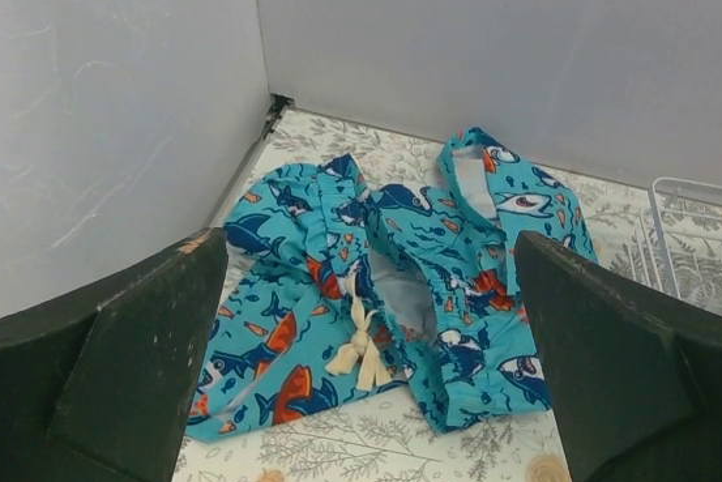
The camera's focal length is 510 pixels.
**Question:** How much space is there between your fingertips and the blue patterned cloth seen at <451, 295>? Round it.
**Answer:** 34 cm

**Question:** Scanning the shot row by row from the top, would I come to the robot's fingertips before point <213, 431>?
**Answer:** yes

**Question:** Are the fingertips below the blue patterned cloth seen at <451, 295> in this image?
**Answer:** no

